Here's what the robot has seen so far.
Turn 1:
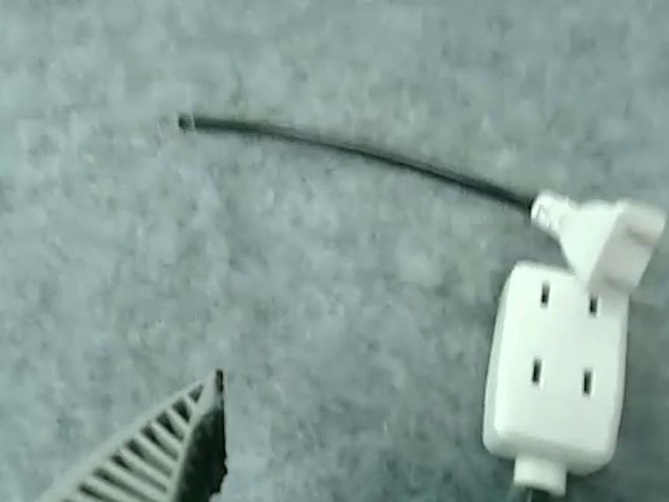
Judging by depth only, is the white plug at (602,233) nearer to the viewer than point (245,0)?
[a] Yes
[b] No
a
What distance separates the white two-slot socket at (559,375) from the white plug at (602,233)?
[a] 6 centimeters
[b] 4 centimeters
b
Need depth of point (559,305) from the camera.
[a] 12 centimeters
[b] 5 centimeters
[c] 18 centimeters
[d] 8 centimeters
c
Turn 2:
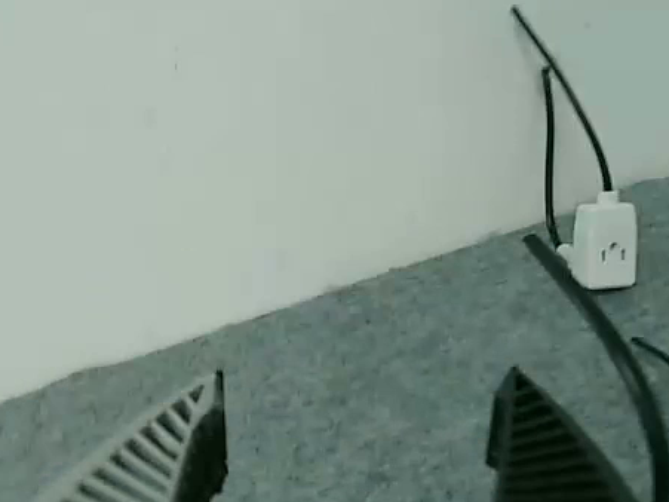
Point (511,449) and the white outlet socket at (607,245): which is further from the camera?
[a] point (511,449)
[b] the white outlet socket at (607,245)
b
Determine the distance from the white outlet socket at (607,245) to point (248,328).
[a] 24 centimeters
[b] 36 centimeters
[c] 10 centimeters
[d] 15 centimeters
a
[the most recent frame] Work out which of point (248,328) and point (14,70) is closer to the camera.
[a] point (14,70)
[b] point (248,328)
a
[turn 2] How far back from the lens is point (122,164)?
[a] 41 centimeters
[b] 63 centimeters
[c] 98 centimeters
a
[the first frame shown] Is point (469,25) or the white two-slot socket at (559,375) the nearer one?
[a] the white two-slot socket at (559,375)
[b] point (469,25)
a
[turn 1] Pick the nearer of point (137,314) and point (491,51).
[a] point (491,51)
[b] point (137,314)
b
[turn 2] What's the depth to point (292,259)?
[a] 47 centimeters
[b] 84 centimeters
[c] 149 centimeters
a
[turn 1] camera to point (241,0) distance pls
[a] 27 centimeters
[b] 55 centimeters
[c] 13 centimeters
a
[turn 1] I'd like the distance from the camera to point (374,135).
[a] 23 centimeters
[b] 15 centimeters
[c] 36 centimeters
a
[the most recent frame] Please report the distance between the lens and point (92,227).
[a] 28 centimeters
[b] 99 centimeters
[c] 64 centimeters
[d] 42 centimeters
d
